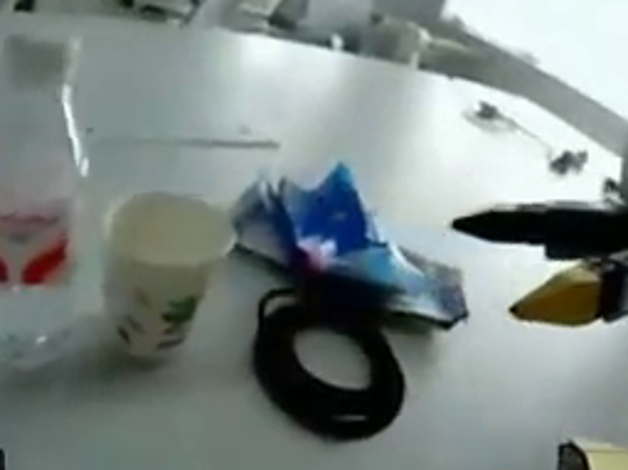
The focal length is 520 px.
### If you cut out the blue packet near (336, 237) and the paper cup near (161, 276) and pasted them in a row keeping their left-to-right order, which would be leftmost, the paper cup near (161, 276) or the blue packet near (336, 237)? Return JSON.
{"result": "the paper cup"}

### With zero at the image's left edge, would a horizontal ruler reading at the paper cup near (161, 276) exceed one at the blue packet near (336, 237)? Return JSON.
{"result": "no"}

### If the two objects were slid sideways until they lined up along the camera's line of sight, which would be blocked from view, the paper cup near (161, 276) or the blue packet near (336, 237)? Return JSON.
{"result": "the blue packet"}

